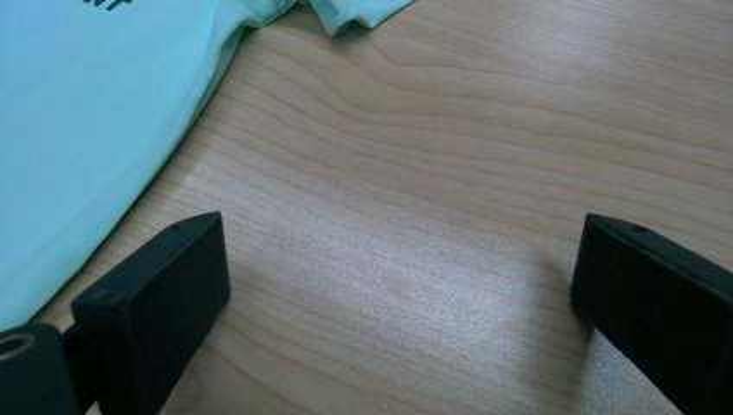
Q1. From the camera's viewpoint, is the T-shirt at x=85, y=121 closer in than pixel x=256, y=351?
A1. No

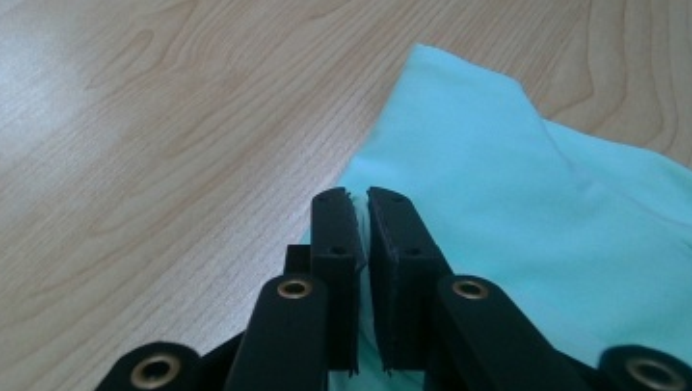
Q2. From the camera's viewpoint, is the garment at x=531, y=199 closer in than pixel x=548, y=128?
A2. Yes

